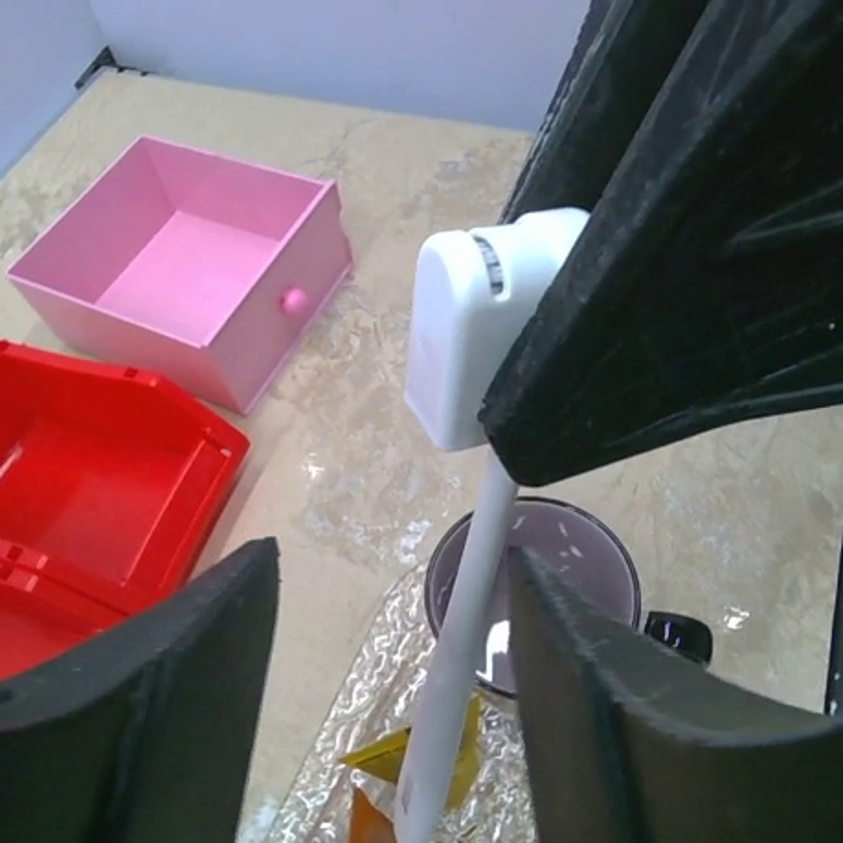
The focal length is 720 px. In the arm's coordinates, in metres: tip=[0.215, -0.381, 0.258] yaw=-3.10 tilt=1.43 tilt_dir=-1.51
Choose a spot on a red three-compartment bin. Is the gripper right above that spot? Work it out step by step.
Red three-compartment bin: pixel (37, 496)
Spot straight below the gripper: (471, 764)
Gap right in the image ≈ -0.269 m
Gap up in the image ≈ 0.161 m
Image right, in the arm's axes = (cos(yaw), sin(yaw)) = (cos(-3.10), sin(-3.10)) = (-0.999, -0.042)
Image up, in the arm's axes = (-sin(yaw), cos(yaw)) = (0.042, -0.999)
Move = gap right · image right + gap up · image up = -0.269 · (-0.999, -0.042) + 0.161 · (0.042, -0.999) = (0.275, -0.150) m
New position = tip + move = (0.215, -0.381) + (0.275, -0.150) = (0.490, -0.531) m
Length of the move = √(0.275² + (-0.150)²) = 0.313 m
Lined up (within 0.02 m)? 0.313 ≥ 0.02, so no
